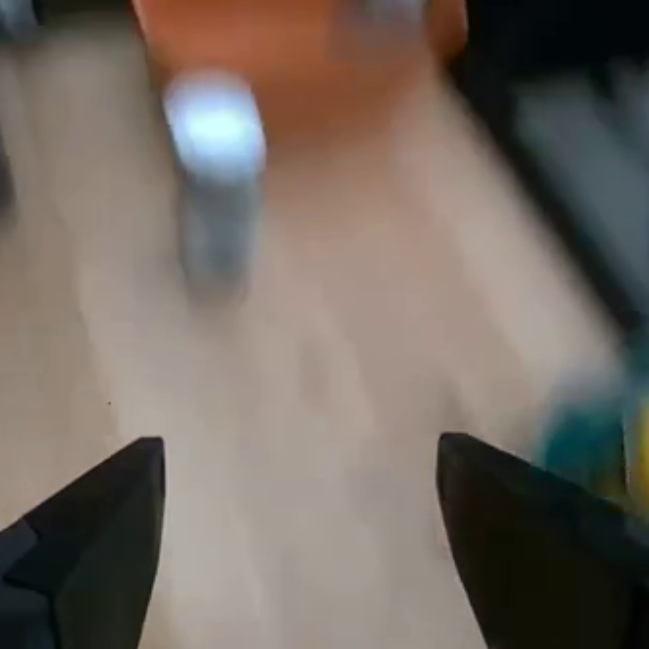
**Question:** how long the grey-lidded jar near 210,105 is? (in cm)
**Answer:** 12.4 cm

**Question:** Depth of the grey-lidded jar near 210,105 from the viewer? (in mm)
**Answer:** 299 mm

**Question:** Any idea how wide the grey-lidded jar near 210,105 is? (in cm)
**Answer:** 3.9 cm

